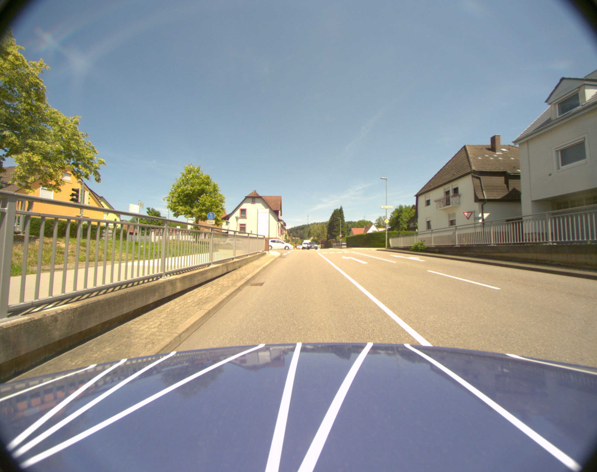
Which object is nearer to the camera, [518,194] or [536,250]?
[536,250]

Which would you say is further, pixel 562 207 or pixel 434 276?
pixel 562 207

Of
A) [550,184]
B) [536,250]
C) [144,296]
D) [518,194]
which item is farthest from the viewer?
[518,194]

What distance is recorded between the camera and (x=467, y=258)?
38.9 ft

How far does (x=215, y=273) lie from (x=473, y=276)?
364 inches

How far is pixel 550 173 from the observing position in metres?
13.2

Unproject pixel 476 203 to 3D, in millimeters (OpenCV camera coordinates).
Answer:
(15588, -3073, 18448)

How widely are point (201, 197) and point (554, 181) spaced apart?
26.0 metres

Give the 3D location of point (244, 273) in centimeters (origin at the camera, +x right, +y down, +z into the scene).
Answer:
(-236, 151, 890)

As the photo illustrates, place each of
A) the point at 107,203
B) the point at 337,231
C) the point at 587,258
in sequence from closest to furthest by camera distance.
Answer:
the point at 587,258
the point at 107,203
the point at 337,231

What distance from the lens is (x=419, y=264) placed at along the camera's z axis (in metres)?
11.2

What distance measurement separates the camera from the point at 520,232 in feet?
56.6

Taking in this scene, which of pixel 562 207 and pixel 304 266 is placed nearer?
pixel 304 266

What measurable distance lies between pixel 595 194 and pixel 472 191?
7.10m

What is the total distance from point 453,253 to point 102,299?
1652cm

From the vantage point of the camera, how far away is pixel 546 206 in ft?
47.2

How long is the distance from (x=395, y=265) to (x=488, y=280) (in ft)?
13.8

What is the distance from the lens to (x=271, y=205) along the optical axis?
41554 millimetres

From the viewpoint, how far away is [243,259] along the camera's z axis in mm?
11125

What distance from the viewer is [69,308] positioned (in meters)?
2.67

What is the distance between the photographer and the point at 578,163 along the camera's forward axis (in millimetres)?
12043

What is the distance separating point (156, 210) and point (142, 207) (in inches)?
1842

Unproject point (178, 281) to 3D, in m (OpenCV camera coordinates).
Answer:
(-2.94, 1.06, 5.10)
